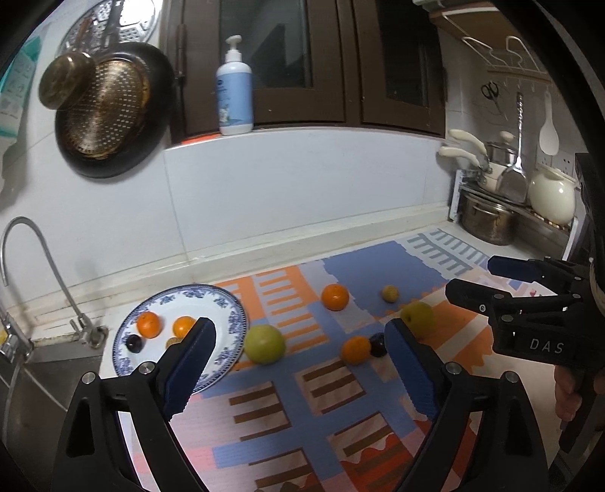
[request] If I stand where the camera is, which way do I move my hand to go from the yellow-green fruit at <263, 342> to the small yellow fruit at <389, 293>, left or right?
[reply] Right
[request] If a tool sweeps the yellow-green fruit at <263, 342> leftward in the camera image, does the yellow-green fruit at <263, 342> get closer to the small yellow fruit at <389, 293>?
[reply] No
